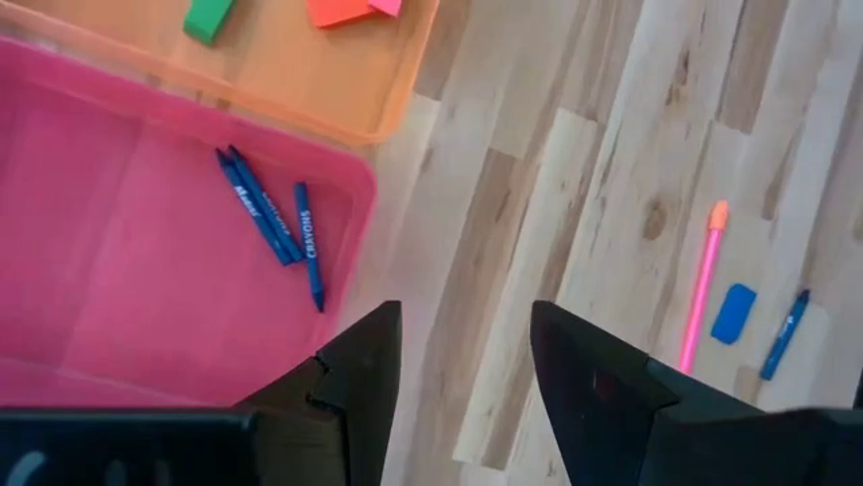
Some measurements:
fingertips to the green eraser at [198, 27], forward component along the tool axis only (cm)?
Approximately 20.8 centimeters
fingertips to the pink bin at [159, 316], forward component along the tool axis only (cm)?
Approximately 15.2 centimeters
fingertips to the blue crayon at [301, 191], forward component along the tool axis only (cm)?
Approximately 18.8 centimeters
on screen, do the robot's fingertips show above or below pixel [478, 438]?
Above
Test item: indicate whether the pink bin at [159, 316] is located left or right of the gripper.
Left
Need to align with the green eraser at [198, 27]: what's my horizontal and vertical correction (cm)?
Left 16.0 centimeters, up 9.2 centimeters
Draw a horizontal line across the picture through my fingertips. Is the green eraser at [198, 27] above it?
Yes
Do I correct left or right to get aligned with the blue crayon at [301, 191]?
Left
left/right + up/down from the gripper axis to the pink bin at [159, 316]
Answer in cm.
Left 19.0 centimeters, down 8.3 centimeters
